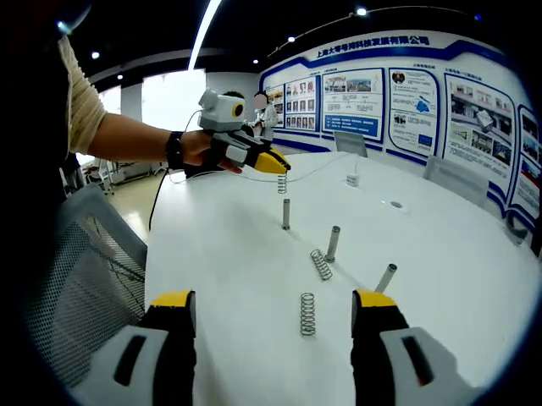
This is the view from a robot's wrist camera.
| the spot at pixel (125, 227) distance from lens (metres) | 0.236 |
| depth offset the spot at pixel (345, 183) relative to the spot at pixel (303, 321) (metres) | 0.394 |
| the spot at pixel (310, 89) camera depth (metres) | 2.648 |
